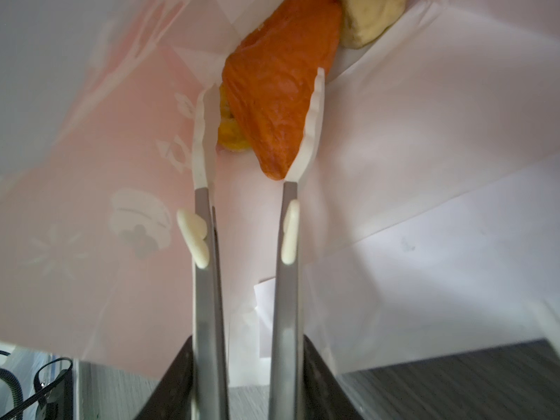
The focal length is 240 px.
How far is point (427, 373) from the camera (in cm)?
11.2
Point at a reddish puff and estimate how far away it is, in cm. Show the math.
Position in the image: (269, 73)
Opposite edges: (226, 59), (311, 92)
Size in pixels = √((311 - 226)² + (92 - 59)²) = 91 px
Real size ≈ 6.2 cm
Depth = focal length · real size / size in pixels = 240 · 6.2 / 91 = 16.4 cm
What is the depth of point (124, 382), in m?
0.245
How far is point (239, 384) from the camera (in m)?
0.168
